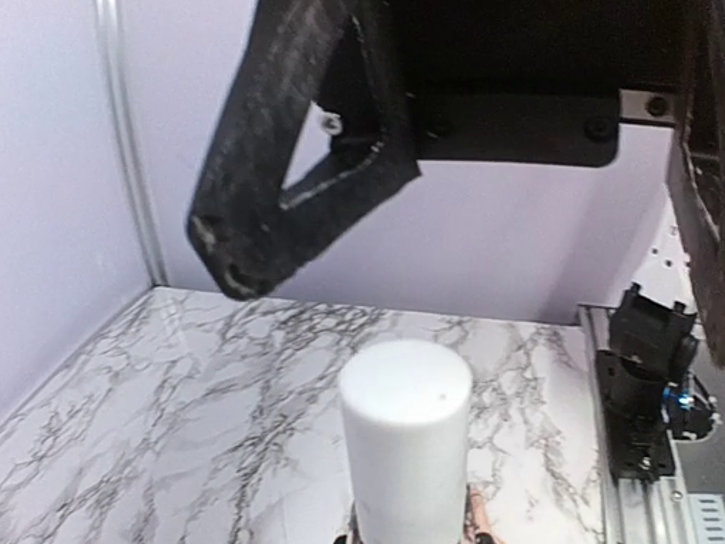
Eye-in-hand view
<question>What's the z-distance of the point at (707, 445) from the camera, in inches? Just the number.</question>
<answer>15.4</answer>
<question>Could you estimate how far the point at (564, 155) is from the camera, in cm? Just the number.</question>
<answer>11.0</answer>
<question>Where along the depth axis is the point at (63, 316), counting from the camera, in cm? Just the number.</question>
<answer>64.8</answer>
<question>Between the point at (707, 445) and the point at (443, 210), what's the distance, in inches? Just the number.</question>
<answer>17.7</answer>
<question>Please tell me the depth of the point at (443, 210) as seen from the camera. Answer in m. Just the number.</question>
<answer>0.653</answer>
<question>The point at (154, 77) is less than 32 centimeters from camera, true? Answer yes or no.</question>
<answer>No</answer>
